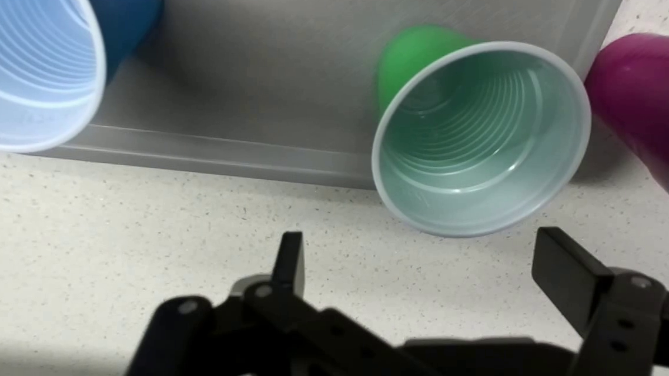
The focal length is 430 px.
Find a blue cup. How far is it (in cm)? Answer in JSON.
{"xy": [46, 62], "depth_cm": 21.4}
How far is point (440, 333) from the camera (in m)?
0.433
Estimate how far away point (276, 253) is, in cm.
36.6
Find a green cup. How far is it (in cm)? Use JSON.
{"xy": [479, 138], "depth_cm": 24.8}
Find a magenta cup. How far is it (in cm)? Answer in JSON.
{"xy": [652, 104], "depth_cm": 22.5}
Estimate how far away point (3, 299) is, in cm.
37.9
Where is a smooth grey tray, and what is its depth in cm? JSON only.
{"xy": [263, 98], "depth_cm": 28.8}
